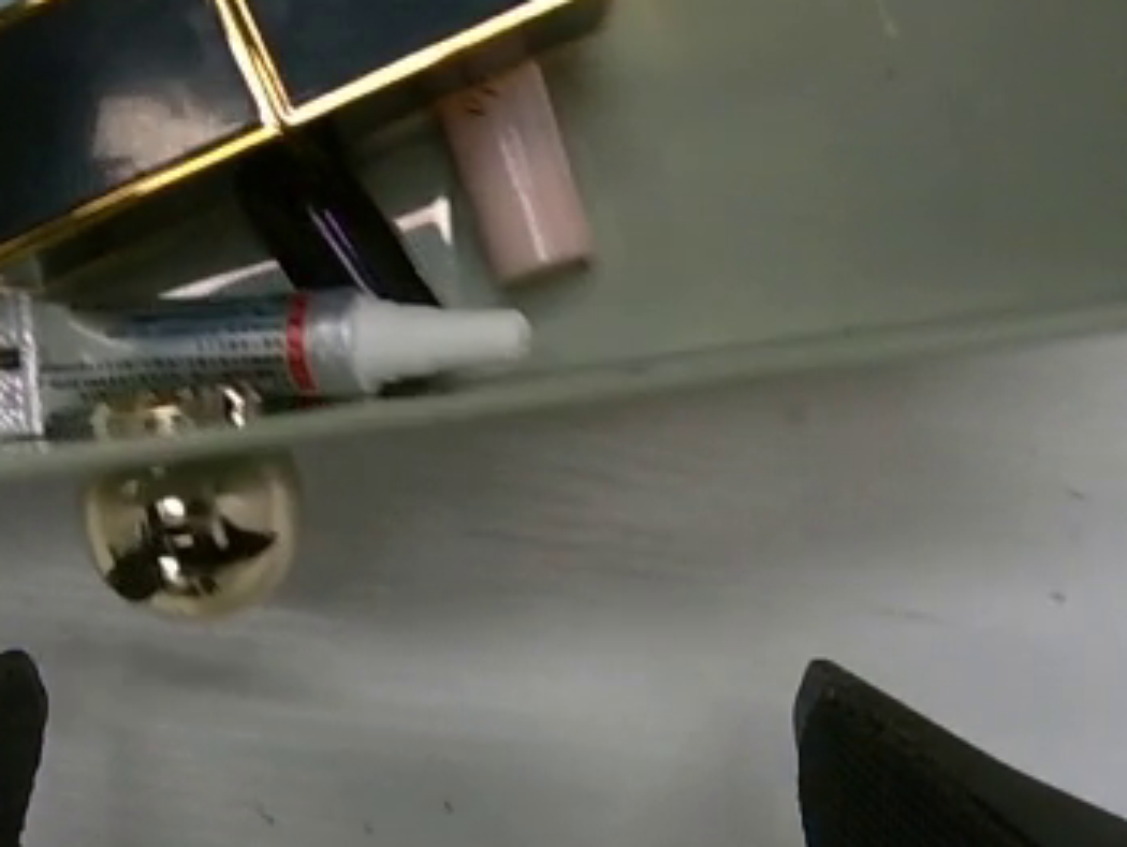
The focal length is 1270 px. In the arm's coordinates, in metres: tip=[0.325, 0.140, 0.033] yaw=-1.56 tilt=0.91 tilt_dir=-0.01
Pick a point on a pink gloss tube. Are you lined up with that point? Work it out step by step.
Pink gloss tube: pixel (507, 143)
Going straight down, the gripper lands at: (417, 676)
Gap right in the image ~ 0.011 m
Gap up in the image ~ 0.064 m
Image right, in the arm's axes = (cos(yaw), sin(yaw)) = (cos(-1.56), sin(-1.56)) = (0.011, -1.000)
Image up, in the arm's axes = (-sin(yaw), cos(yaw)) = (1.000, 0.011)
Move = gap right * image right + gap up * image up = 0.011 * (0.011, -1.000) + 0.064 * (1.000, 0.011) = (0.064, -0.010) m
New position = tip + move = (0.325, 0.140) + (0.064, -0.010) = (0.389, 0.130) m
Length of the move = sqrt(0.064**2 + (-0.010)**2) = 0.065 m
Lined up (within 0.02 m)? 0.065 >= 0.02, so no
